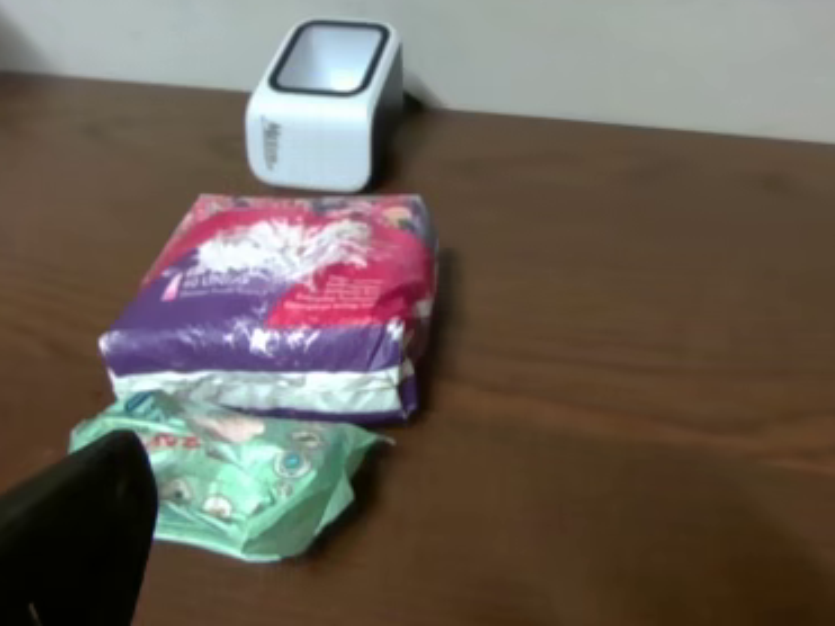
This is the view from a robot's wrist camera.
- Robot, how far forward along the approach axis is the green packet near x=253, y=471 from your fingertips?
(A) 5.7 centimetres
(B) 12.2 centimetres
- B
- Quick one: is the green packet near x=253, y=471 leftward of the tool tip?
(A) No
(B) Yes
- B
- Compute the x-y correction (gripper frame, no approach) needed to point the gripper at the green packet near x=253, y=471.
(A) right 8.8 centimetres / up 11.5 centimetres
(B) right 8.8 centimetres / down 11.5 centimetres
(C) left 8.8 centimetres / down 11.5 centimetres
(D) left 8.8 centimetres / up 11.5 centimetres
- C
